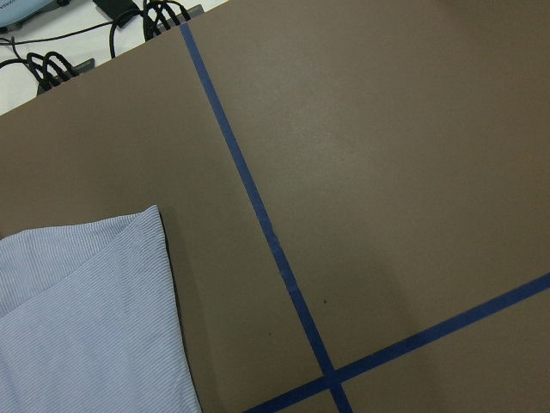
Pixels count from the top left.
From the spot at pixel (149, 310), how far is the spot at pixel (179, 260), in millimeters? 51 millimeters
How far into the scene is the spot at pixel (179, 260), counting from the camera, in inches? 14.6 inches
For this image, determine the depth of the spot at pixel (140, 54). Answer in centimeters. 45.3 centimeters
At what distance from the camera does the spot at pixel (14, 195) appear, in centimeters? 42.5 centimeters
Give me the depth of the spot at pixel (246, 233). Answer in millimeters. 367 millimeters
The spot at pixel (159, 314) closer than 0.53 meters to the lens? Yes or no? yes
